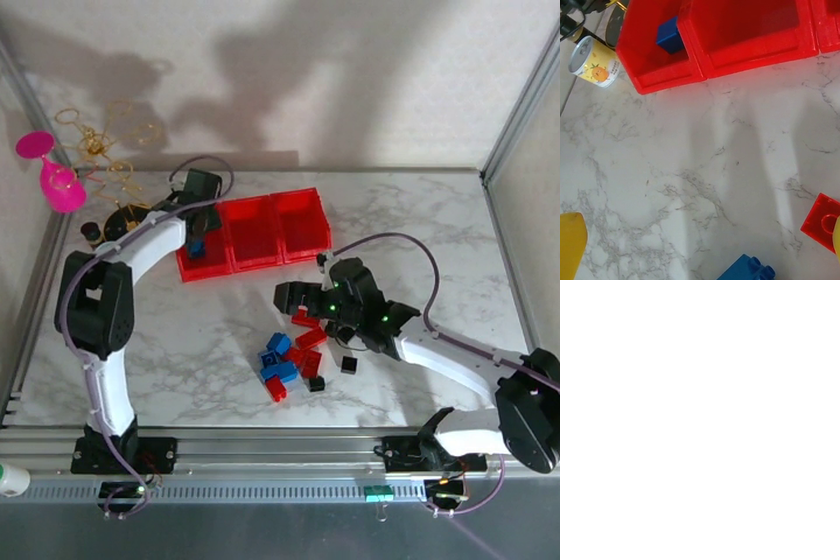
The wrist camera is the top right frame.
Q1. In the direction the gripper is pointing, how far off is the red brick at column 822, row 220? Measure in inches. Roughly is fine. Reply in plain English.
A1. Moving straight along its axis, the tool tip reaches the level of the red brick at column 822, row 220 after 3 in.

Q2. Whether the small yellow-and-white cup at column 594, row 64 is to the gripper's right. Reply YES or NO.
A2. NO

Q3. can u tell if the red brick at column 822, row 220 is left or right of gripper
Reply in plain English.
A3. The lateral correction needed for the red brick at column 822, row 220 is to the right.

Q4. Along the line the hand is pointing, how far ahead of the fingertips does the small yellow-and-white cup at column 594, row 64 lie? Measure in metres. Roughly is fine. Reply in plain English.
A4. Ignoring sideways offset, the small yellow-and-white cup at column 594, row 64 is ahead of the fingertips along the gripper's pointing direction by 0.37 m.

